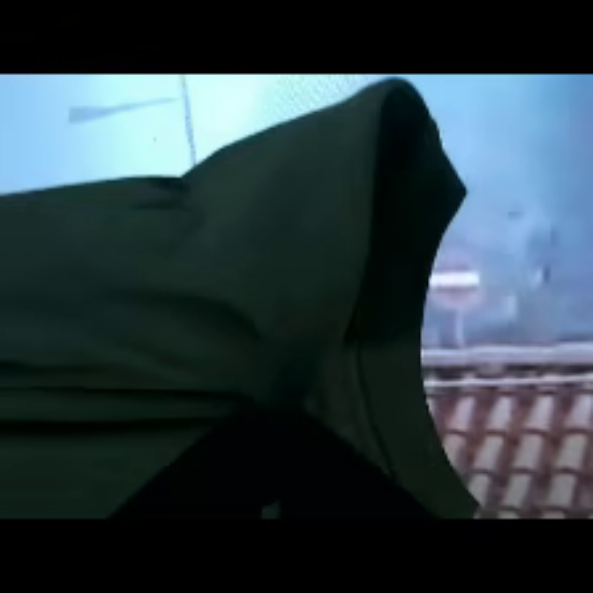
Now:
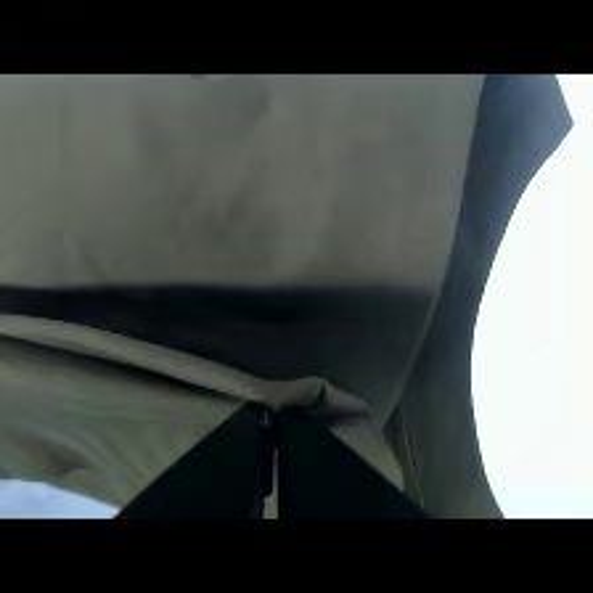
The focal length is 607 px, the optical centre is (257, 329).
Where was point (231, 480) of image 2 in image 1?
on the gripper
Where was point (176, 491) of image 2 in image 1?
on the gripper
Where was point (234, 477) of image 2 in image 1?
on the gripper
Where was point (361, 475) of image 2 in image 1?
on the gripper
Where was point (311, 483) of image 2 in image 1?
on the gripper
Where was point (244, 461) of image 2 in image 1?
on the gripper
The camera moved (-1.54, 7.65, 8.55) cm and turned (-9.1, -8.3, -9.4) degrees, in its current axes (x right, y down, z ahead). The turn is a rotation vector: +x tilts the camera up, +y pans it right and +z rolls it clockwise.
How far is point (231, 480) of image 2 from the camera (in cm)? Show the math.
Match in image 1: it moves with the camera, so can't triangulate
Estimated depth ~ 11.3 cm
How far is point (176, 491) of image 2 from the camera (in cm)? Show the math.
Match in image 1: it moves with the camera, so can't triangulate
Estimated depth ~ 10.7 cm
